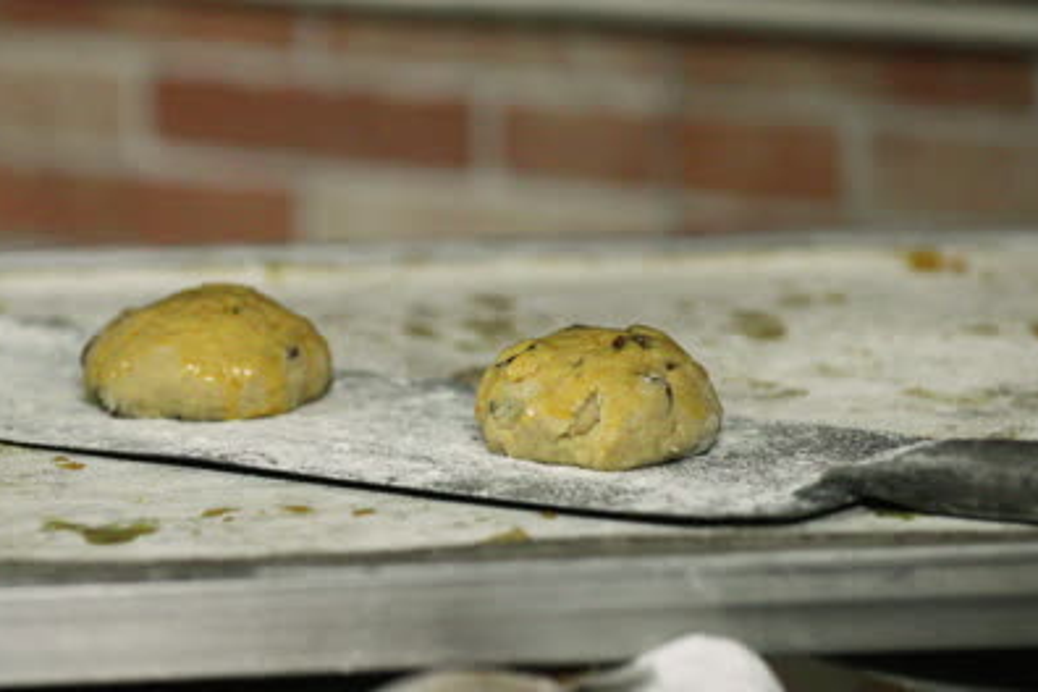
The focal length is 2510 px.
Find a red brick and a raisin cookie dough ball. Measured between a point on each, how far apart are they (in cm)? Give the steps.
Red brick: pixel (861, 72), depth ≈ 146.9 cm
Raisin cookie dough ball: pixel (208, 357), depth ≈ 92.1 cm
Offset across the image ≈ 36.6 cm
Depth offset = 146.9 − 92.1 = 54.8 cm
Distance = √(offset across the image² + depth offset²) = √(36.6² + 54.8²) = 65.9 cm
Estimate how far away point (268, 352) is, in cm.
92.1
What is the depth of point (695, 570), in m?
0.77
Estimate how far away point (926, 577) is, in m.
0.78
